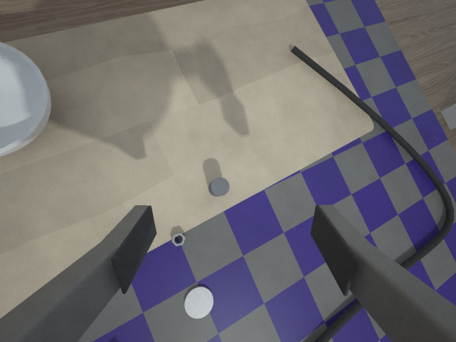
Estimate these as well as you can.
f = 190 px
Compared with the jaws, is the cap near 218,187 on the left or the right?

Left.

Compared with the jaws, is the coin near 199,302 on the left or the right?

Left.

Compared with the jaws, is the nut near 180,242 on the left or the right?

Left.

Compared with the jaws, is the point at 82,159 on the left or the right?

Left.

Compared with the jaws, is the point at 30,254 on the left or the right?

Left.

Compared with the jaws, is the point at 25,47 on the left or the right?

Left.

